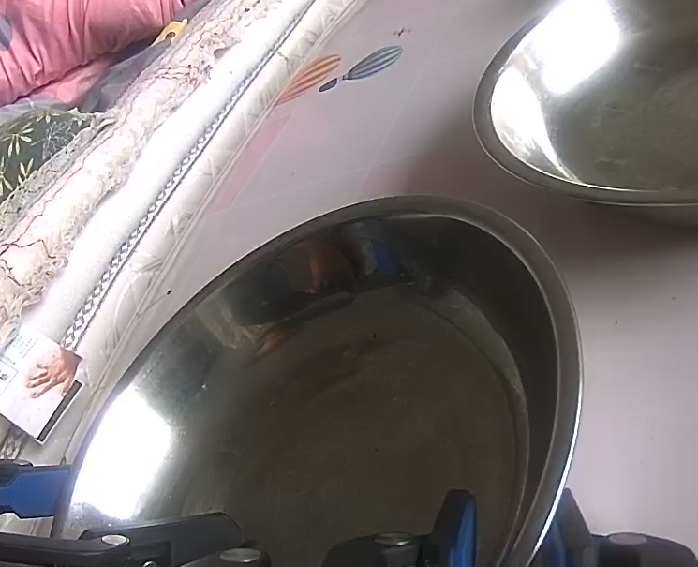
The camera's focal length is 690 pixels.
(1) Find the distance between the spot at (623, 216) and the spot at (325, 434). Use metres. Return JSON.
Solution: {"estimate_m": 0.12}
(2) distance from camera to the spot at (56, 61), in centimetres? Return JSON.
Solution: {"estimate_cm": 87}
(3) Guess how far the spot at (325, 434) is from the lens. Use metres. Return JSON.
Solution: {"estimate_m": 0.21}
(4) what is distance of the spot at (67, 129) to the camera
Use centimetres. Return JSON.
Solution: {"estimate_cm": 55}
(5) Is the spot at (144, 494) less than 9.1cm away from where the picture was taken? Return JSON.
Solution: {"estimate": false}
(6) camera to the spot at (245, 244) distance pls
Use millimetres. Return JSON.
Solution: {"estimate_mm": 371}
